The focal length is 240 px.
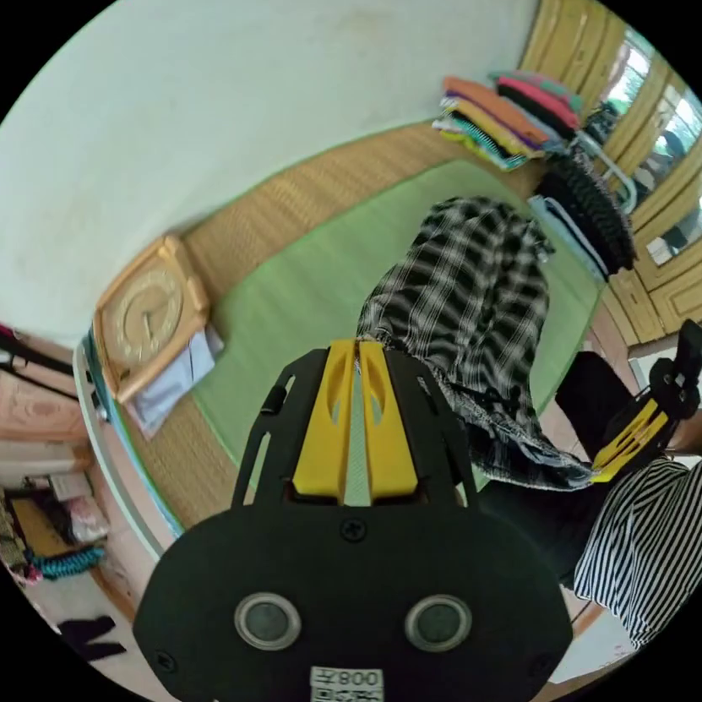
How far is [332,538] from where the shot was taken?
0.147 ft

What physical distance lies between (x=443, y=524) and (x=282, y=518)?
4.0 centimetres

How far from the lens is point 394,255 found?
0.493 m

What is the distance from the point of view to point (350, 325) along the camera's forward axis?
46.0 centimetres

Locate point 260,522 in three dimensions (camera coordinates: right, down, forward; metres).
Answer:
(-0.022, 0.042, 0.047)

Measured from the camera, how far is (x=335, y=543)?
44mm

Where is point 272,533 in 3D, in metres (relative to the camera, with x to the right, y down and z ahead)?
(-0.019, 0.043, 0.045)

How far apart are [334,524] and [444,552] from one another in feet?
0.089

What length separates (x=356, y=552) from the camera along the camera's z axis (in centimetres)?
4.2

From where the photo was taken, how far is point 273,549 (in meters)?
0.042

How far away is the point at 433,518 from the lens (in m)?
0.048

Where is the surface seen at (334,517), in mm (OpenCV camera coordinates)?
(-4, 40, 49)

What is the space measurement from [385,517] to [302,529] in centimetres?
2.0

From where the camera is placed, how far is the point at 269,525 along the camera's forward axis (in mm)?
47

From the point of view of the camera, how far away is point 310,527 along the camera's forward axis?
47 mm
